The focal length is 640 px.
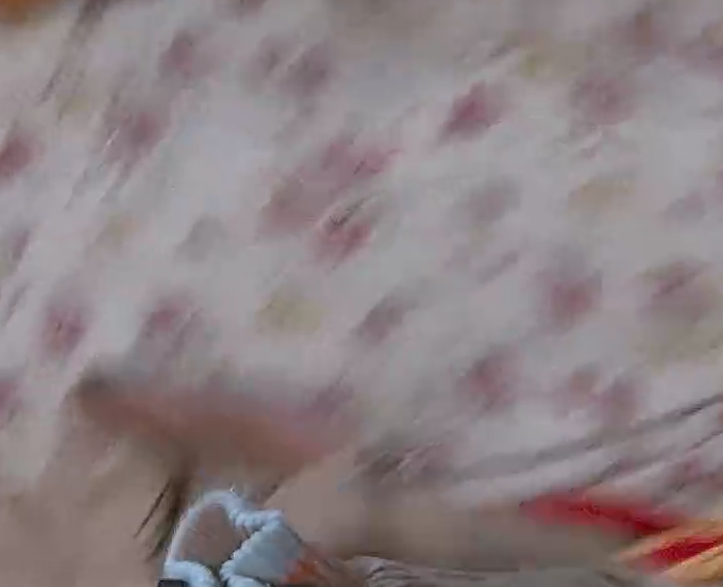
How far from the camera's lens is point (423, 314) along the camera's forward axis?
0.304m

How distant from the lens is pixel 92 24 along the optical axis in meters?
0.319

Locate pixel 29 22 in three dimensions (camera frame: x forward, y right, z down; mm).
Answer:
(317, -182, -173)

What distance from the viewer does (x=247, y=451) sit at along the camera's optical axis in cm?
29.3

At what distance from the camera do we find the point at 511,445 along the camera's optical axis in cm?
29.9

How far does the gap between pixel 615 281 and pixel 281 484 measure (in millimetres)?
193

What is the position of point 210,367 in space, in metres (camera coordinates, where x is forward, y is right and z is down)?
(0.306, -0.075, 0.036)

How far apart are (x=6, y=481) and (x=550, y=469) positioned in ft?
0.999

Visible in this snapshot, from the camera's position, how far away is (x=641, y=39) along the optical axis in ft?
1.056

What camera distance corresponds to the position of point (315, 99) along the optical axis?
33.0 centimetres

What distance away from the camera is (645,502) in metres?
0.290

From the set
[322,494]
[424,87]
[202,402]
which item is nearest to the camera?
[322,494]

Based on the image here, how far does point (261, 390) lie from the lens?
0.997 feet

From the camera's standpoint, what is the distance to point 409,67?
0.331 metres

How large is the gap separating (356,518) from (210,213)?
16.8cm

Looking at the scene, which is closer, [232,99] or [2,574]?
[2,574]

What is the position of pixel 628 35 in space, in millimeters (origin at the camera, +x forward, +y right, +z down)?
(322, 157, -153)

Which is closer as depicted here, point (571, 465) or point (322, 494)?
point (322, 494)

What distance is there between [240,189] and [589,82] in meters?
0.202

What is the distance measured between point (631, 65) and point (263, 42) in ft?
0.669

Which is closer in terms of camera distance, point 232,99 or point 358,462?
point 358,462

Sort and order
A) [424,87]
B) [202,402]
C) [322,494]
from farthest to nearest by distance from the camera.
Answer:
[424,87] > [202,402] > [322,494]

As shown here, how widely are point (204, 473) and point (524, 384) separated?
165 millimetres
